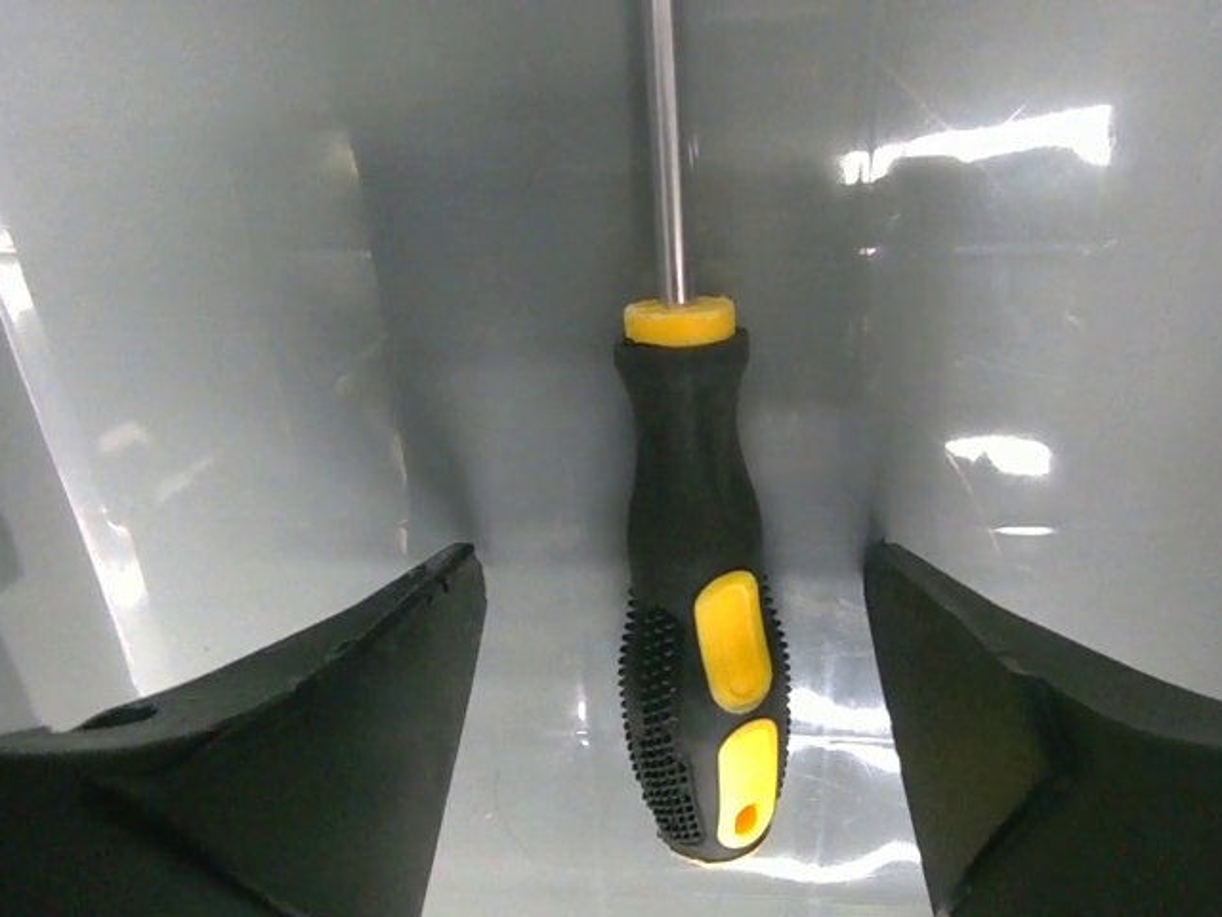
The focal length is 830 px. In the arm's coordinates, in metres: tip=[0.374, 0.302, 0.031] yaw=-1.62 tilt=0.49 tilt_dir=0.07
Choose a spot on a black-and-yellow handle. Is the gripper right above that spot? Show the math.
Black-and-yellow handle: pixel (703, 640)
Spot straight below the gripper: (678, 557)
Gap right in the picture ≈ 0.005 m
Gap up in the picture ≈ -0.006 m
Picture right, in the arm's axes = (cos(yaw), sin(yaw)) = (cos(-1.62), sin(-1.62)) = (-0.049, -0.999)
Picture up, in the arm's axes = (-sin(yaw), cos(yaw)) = (0.999, -0.049)
Move = gap right × picture right + gap up × picture up = 0.005 × (-0.049, -0.999) + (-0.006) × (0.999, -0.049) = (-0.006, -0.005) m
Goal = tip + move = (0.374, 0.302) + (-0.006, -0.005) = (0.368, 0.297) m
Length of the move = √((-0.006)² + (-0.005)²) = 0.008 m
Lined up (within 0.02 m)? 0.008 < 0.02, so yes
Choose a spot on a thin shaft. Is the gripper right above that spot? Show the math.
Thin shaft: pixel (663, 42)
Spot straight below the gripper: (678, 557)
Gap right in the picture ≈ -0.001 m
Gap up in the picture ≈ 0.084 m
Picture right, in the arm's axes = (cos(yaw), sin(yaw)) = (cos(-1.62), sin(-1.62)) = (-0.049, -0.999)
Picture up, in the arm's axes = (-sin(yaw), cos(yaw)) = (0.999, -0.049)
Move = gap right × picture right + gap up × picture up = -0.001 × (-0.049, -0.999) + 0.084 × (0.999, -0.049) = (0.084, -0.003) m
Goal = tip + move = (0.374, 0.302) + (0.084, -0.003) = (0.458, 0.299) m
Length of the move = √(0.084² + (-0.003)²) = 0.084 m
Lined up (within 0.02 m)? 0.084 ≥ 0.02, so no
